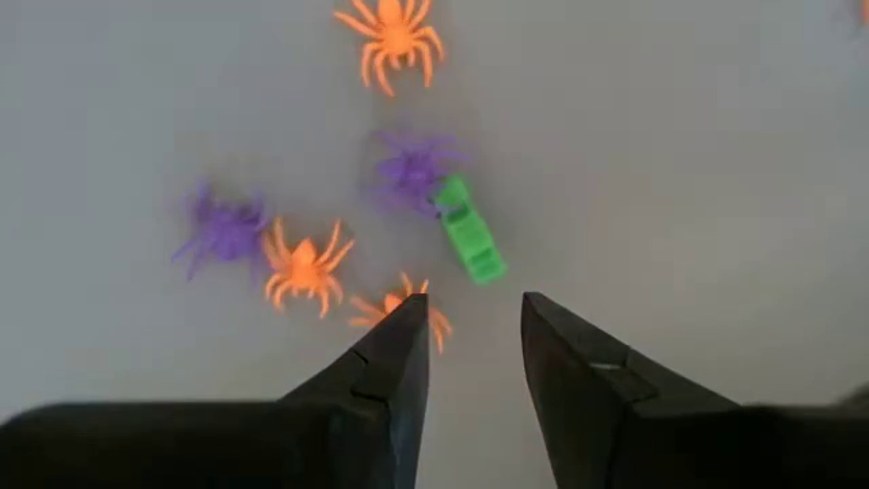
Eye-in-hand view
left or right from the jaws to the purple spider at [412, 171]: left
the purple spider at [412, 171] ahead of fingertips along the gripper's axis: 4.4cm
